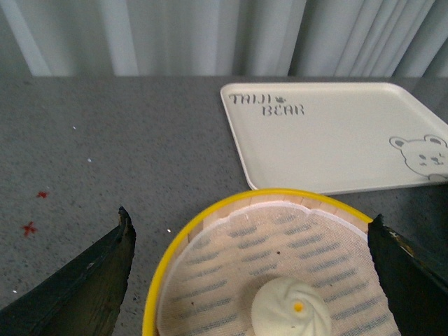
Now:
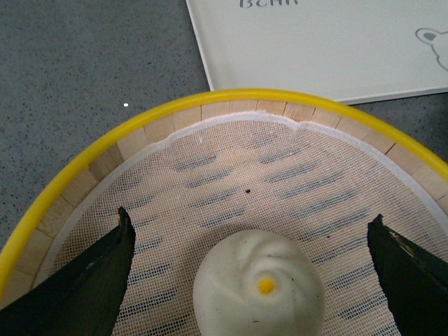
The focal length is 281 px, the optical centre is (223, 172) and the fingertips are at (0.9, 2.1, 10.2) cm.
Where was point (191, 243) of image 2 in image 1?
[245, 285]
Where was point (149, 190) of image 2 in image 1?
[215, 248]
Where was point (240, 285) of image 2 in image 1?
[283, 306]
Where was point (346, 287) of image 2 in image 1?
[343, 318]
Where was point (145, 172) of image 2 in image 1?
[213, 237]
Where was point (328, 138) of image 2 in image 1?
[329, 220]
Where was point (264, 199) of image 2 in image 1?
[289, 259]
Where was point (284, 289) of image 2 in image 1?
[308, 309]
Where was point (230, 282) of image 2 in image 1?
[277, 305]
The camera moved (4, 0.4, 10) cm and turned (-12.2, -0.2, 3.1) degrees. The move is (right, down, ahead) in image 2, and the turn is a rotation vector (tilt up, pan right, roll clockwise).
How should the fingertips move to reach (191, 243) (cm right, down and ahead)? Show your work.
Same point in image 1: (245, 285)
Lens distortion: small
Without the rotation = (245, 285) rotated by (12.2, 0.2, -3.1) degrees = (249, 219)
Disparity in x = 249 − 191 = 58 px
Pixels from centre = 249 − 223 = 26 px
Depth = (focal length × move right − pixels from centre × move ahead) ÷ disparity = (281 × 4 − 26 × 10) ÷ 58 = (1124 − 260) ÷ 58 = 864 ÷ 58 = 14.9 cm
Right of the camera = (x − centre x) × depth ÷ focal length = (191 − 223) × 14.9 ÷ 281 = -1.7 cm
Down from the camera = (y − centre y) × depth ÷ focal length = (243 − 172) × 14.9 ÷ 281 = 3.8 cm
From the fingertips = (right, down, depth) − fingertips = (-1.7, 3.8, 14.9) − (0.9, 2.1, 10.2) = (-2.6, 1.7, 4.7) cm
Between the fingers? no
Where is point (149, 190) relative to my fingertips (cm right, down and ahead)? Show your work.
Same point in image 1: (215, 248)
Lens distortion: small
Without the rotation = (215, 248) rotated by (12.2, 0.2, -3.1) degrees = (219, 187)
Disparity in x = 219 − 149 = 70 px
Pixels from centre = 219 − 223 = -4 px
Depth = (focal length × move right − pixels from centre × move ahead) ÷ disparity = (281 × 4 − (-4) × 10) ÷ 70 = (1124 − (-40)) ÷ 70 = 1164 ÷ 70 = 16.6 cm
Right of the camera = (x − centre x) × depth ÷ focal length = (149 − 223) × 16.6 ÷ 281 = -4.4 cm
Down from the camera = (y − centre y) × depth ÷ focal length = (190 − 172) × 16.6 ÷ 281 = 1.1 cm
From the fingertips = (right, down, depth) − fingertips = (-4.4, 1.1, 16.6) − (0.9, 2.1, 10.2) = (-5.3, -1.0, 6.4) cm
Between the fingers? no
